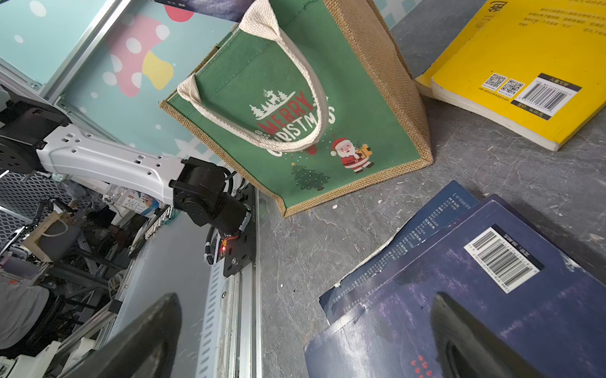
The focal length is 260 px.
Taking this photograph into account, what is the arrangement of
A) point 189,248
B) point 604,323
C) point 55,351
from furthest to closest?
point 55,351 → point 189,248 → point 604,323

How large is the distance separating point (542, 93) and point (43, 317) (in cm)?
297.2

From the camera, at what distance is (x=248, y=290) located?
1.342 feet

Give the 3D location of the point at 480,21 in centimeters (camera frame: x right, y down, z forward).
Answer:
(24.0, -21.1, 32.7)

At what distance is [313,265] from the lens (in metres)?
0.347

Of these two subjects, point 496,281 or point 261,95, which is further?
point 261,95

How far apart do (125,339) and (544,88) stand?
0.346 meters

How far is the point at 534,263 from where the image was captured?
173 millimetres

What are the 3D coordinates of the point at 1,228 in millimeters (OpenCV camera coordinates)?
(-2825, 337, 2484)

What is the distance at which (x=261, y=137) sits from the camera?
1.044ft

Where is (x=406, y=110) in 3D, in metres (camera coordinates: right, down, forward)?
(0.123, -0.088, 0.298)

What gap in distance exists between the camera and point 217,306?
1.431ft

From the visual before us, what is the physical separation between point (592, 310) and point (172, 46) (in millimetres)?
743

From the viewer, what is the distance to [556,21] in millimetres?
247

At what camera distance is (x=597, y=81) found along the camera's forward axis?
0.703 feet

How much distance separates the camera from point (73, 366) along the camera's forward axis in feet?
2.117

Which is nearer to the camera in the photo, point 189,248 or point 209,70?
point 209,70

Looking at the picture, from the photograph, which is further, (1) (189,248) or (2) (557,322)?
(1) (189,248)

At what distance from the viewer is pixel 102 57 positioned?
0.576 metres

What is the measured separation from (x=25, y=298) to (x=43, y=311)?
152 millimetres

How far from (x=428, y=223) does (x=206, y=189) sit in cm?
34.0

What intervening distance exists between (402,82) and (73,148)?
0.482m

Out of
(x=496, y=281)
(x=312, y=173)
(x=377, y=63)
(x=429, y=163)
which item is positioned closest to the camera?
(x=496, y=281)
